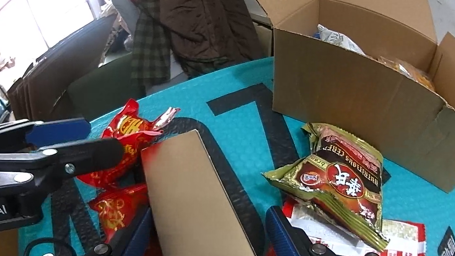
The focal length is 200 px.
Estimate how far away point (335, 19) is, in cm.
23.2
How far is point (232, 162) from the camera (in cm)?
16.4
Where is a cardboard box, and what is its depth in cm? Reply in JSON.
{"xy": [208, 250], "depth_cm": 9.0}
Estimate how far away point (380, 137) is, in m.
0.126
